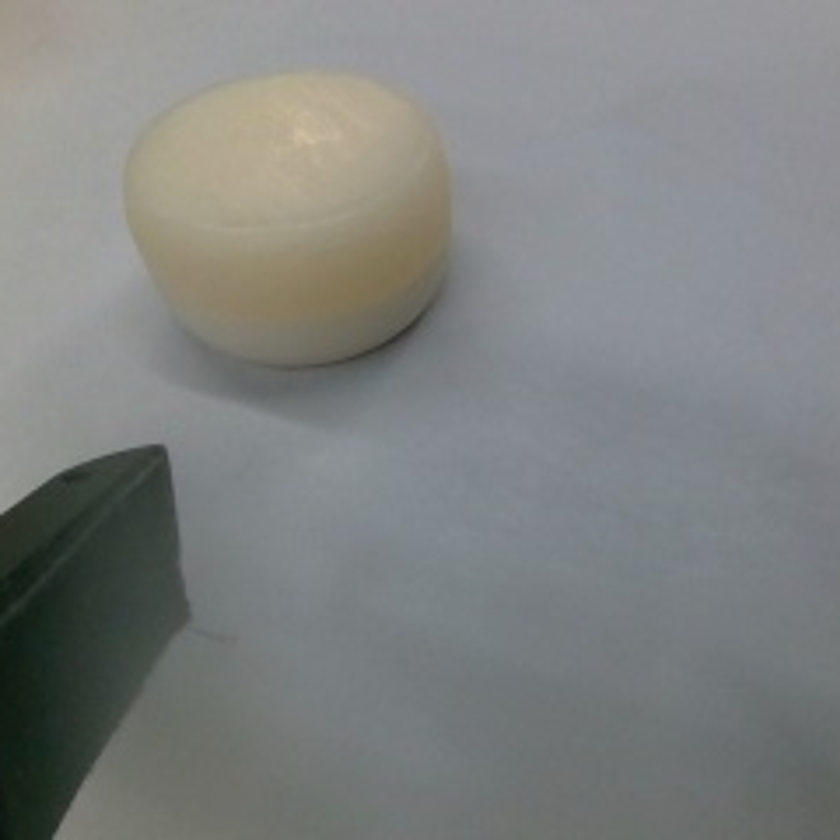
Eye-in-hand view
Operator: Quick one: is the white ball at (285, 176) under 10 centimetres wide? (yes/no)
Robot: Yes
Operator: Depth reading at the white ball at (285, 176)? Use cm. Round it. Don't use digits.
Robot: Fifteen centimetres
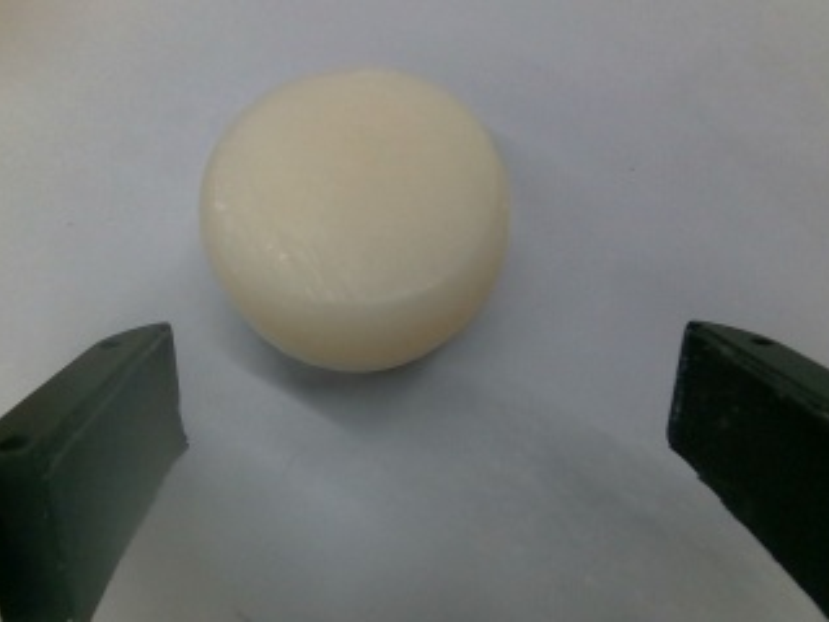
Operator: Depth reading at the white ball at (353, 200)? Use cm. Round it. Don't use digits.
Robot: Eleven centimetres
